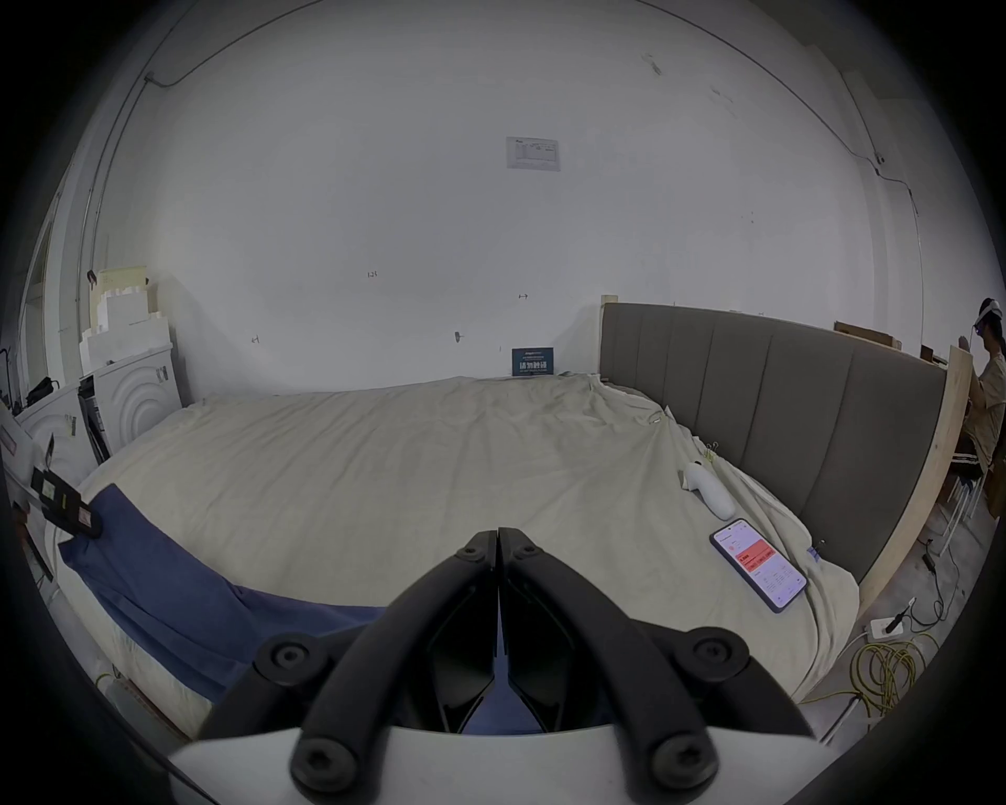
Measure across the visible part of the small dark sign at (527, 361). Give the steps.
Real span: about 17.5 cm
Endpoints: (512, 362), (553, 361)
Span in pixels = sqrt((553 - 512)^2 + (362 - 361)^2) = 41 px
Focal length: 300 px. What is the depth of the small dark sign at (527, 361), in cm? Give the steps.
Distance from the camera = focal length * real span / span in pixels = 300 * 17.5 / 41 = 128.0 cm
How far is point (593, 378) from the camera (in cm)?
100.4
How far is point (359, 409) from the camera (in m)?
0.887
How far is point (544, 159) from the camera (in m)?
0.957
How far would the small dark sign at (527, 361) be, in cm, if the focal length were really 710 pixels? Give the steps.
Distance from the camera = focal length * real span / span in pixels = 710 * 17.5 / 41 = 303.0 cm
